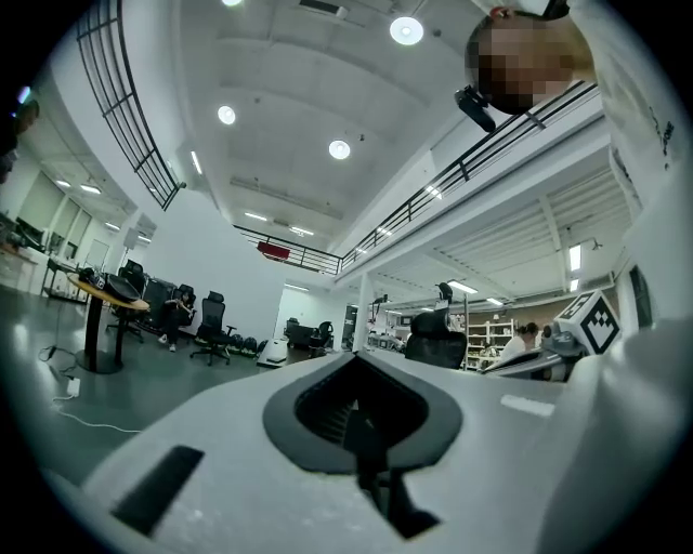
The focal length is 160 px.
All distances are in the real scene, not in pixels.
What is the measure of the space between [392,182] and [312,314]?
16.728 ft

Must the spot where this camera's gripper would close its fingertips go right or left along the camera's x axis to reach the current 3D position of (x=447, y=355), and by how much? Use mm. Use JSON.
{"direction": "right", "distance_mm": 474}

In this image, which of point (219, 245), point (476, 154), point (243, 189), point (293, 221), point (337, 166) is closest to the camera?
point (476, 154)

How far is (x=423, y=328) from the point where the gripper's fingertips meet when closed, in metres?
0.992

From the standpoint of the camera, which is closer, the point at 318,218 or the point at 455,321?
the point at 455,321

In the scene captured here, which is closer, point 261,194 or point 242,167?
point 242,167

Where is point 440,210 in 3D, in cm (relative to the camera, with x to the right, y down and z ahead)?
(115.8, -83.3, 190.0)

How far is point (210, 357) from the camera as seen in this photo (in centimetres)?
193.5

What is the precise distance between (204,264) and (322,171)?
14.492 feet

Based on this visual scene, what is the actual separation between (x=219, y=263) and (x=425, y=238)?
13.593 feet

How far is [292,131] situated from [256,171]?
2311 millimetres

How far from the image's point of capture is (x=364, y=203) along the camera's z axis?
5221mm

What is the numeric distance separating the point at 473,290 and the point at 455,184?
262.3cm

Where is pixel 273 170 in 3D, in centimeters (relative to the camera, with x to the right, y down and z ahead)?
(-274.8, -369.7, 492.7)

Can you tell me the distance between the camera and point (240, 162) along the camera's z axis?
452.6 cm

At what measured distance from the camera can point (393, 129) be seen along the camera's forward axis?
3309 mm

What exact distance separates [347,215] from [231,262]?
4.637 metres

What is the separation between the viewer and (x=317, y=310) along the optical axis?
19.870ft

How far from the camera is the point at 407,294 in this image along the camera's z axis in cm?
529.4

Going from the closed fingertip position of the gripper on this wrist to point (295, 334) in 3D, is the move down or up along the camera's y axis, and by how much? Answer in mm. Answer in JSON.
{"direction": "down", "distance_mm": 541}

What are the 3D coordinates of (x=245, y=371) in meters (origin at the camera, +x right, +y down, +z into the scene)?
(-1.644, 1.520, 2.071)

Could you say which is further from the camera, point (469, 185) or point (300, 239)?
point (300, 239)

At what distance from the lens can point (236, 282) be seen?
323.0cm

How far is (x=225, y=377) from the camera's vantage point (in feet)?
5.453

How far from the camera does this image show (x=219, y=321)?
7.709 feet

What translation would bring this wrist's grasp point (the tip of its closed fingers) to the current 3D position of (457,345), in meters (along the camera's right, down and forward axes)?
(0.497, 0.287, 0.553)

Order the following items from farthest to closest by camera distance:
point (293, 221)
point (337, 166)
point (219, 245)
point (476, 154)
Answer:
point (293, 221) → point (337, 166) → point (219, 245) → point (476, 154)
